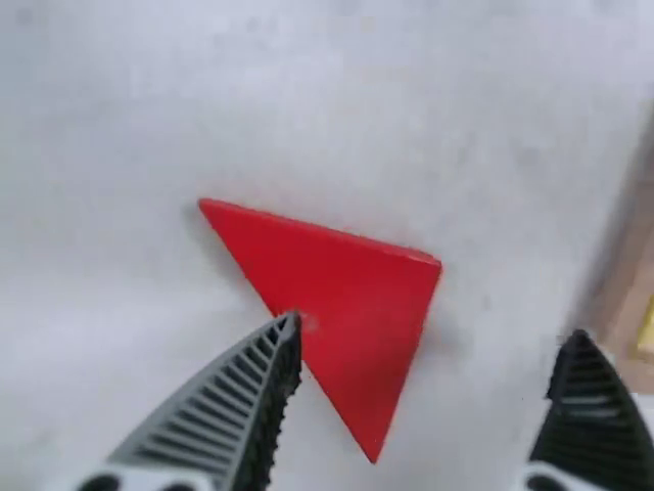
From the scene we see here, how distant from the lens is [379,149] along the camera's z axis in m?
0.127

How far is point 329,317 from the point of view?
0.440 ft

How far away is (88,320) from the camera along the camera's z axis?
0.133 metres

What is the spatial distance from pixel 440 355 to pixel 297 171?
0.072 meters

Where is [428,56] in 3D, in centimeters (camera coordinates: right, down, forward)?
(2.7, -5.0, 12.3)

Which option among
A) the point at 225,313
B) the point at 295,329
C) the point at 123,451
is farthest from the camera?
the point at 225,313

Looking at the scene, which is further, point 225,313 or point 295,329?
point 225,313

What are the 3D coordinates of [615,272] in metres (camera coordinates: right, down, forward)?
(0.088, 0.008, 0.140)

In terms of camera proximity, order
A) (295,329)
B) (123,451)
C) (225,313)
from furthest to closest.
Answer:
(225,313) > (295,329) > (123,451)

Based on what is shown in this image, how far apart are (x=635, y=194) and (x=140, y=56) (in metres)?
0.143

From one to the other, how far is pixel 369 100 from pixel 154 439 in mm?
94

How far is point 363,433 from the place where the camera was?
14.4 cm

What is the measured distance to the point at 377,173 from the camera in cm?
12.9

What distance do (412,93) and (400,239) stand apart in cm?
4.0

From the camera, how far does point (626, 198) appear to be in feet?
0.448

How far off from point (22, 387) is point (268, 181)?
0.311 feet

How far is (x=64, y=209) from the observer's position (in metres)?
0.125

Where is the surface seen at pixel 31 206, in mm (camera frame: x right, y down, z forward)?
(-79, -11, 124)

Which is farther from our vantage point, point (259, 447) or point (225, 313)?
point (225, 313)

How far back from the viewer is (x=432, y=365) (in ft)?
0.475

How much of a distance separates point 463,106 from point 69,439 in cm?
15.2

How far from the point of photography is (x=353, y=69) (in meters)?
0.122

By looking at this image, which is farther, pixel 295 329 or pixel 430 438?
pixel 430 438
